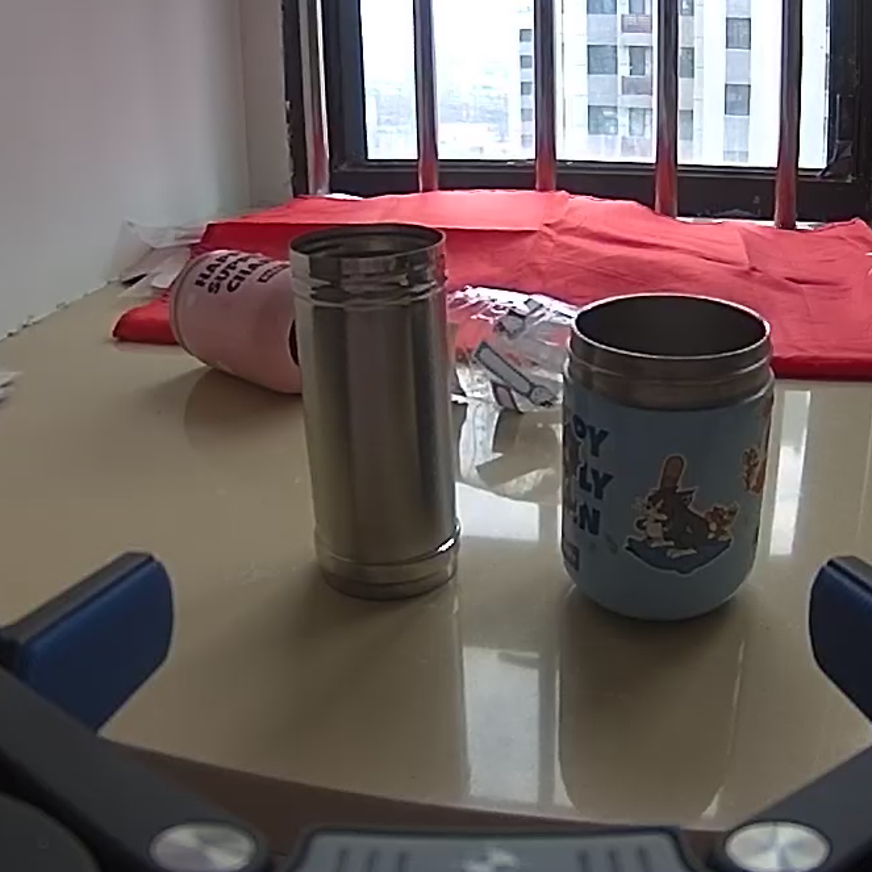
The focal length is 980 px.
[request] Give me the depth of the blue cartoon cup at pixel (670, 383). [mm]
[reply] I'd estimate 342 mm.
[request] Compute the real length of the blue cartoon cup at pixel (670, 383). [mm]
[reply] I'd put the blue cartoon cup at pixel (670, 383) at 135 mm.
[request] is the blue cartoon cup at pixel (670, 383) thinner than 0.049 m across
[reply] No.
